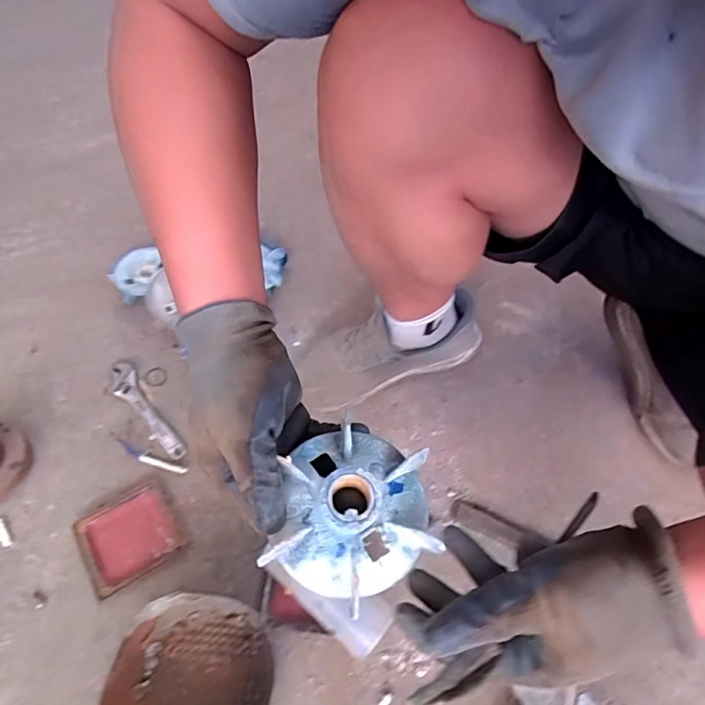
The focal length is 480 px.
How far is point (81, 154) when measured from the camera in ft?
3.730

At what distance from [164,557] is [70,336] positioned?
417mm

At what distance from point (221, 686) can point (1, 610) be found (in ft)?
0.962

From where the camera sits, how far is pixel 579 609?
26.3cm

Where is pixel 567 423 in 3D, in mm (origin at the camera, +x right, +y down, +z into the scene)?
(342, 113, 759)

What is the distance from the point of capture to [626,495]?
2.277 ft

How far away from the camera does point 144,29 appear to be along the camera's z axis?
29.7 cm

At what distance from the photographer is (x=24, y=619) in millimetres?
585

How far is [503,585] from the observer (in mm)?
277

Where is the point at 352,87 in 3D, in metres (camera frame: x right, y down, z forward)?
(0.000, -0.154, 0.277)

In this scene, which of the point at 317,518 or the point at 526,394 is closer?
the point at 317,518

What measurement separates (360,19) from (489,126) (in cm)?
9.5

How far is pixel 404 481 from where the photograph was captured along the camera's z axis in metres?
0.329

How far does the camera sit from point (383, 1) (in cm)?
25.5

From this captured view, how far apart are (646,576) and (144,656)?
0.553 meters

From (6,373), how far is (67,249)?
28.5cm

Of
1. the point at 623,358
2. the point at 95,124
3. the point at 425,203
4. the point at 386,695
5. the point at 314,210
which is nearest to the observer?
the point at 425,203

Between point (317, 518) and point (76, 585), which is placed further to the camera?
point (76, 585)

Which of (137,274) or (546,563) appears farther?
(137,274)

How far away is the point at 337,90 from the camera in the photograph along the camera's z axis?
286 millimetres

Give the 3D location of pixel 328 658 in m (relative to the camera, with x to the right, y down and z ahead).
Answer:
(-0.029, 0.369, 0.574)

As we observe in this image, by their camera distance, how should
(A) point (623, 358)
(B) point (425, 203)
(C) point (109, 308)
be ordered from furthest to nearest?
(C) point (109, 308), (A) point (623, 358), (B) point (425, 203)

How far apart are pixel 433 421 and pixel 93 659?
53.5 cm
